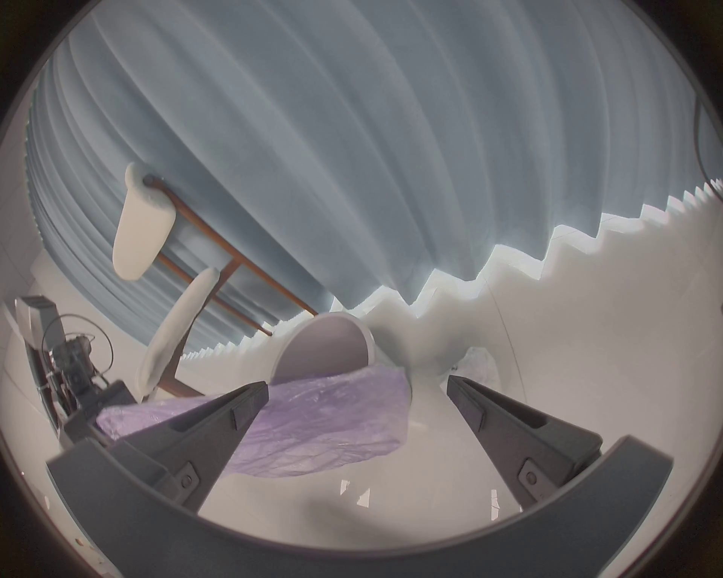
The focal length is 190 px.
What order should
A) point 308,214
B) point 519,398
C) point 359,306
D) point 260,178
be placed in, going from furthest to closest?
1. point 359,306
2. point 308,214
3. point 260,178
4. point 519,398

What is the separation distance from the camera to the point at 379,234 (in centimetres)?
38.5

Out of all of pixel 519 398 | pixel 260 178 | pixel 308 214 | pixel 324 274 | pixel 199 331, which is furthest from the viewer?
pixel 199 331

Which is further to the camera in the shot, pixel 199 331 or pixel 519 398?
pixel 199 331

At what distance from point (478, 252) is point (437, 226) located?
118mm

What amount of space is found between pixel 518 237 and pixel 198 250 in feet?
3.089

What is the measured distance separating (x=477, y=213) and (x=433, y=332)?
0.301 metres

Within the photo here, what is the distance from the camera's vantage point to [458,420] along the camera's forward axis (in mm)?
314

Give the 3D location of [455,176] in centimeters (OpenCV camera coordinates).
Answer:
(16.3, -19.3, 28.5)

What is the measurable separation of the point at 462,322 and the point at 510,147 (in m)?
0.398

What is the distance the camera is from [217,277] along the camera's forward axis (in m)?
0.418

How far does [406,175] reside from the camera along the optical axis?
1.105 feet

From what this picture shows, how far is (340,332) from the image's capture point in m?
0.412

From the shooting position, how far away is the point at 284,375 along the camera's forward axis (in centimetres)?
34.9

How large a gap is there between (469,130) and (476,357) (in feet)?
1.418

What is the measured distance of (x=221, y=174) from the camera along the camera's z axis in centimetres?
31.6

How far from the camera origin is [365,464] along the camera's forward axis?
34.4 cm

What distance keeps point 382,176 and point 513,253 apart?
1.374 ft

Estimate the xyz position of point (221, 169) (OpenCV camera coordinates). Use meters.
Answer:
(-0.289, -0.249, 0.312)

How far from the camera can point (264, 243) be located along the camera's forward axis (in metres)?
0.523

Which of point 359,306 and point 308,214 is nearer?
point 308,214

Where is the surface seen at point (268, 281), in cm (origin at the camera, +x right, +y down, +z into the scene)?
(-27.7, -2.4, 55.0)

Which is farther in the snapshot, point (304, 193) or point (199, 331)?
point (199, 331)
